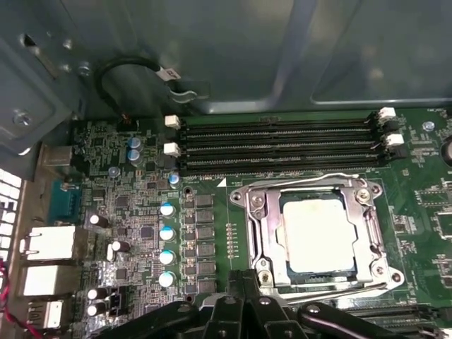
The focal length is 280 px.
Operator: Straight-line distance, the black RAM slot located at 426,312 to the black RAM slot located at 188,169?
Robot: 16.4 centimeters
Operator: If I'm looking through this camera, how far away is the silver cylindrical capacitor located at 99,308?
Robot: 15.4 centimeters
